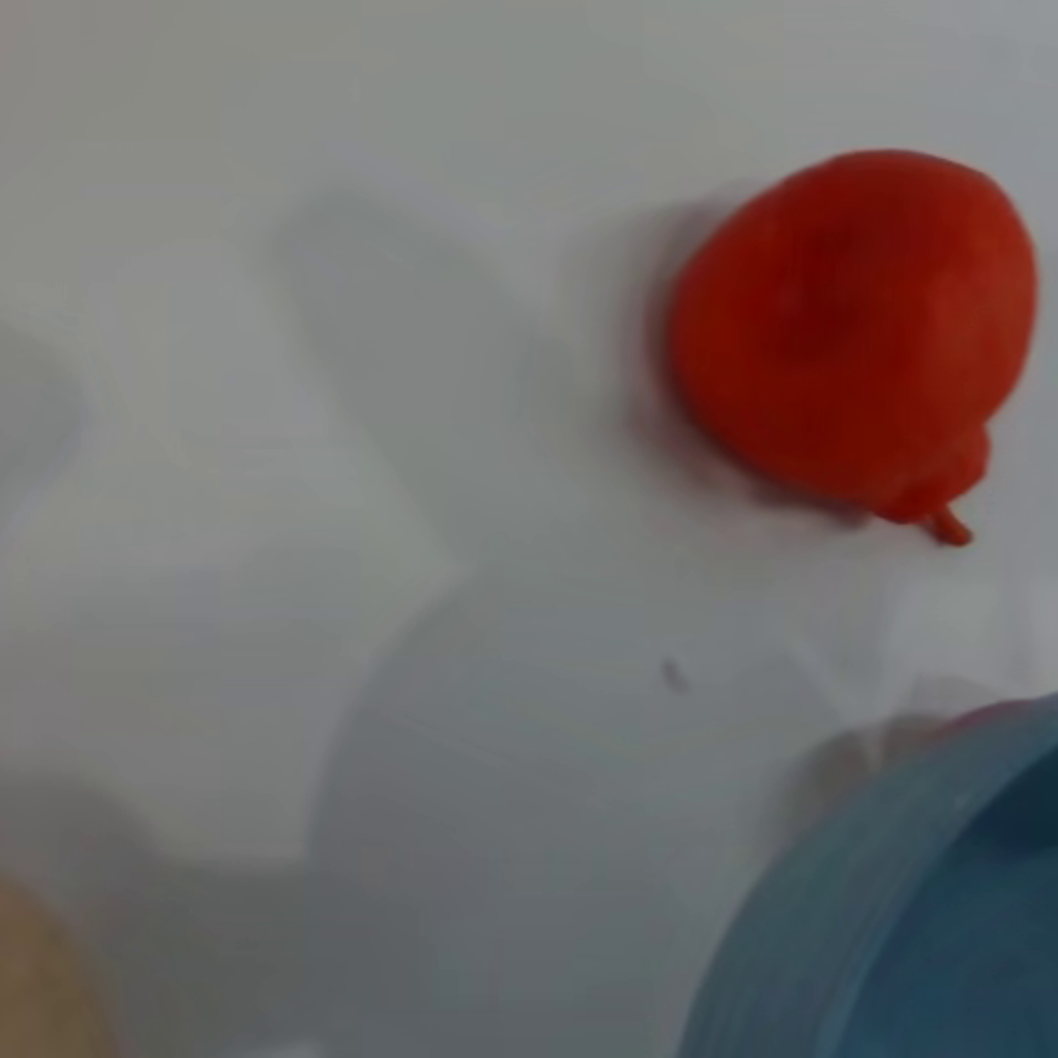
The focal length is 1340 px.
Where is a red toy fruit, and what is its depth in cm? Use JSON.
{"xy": [851, 329], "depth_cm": 29.1}
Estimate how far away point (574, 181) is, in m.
0.333
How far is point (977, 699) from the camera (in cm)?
33.2
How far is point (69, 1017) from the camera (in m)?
0.189
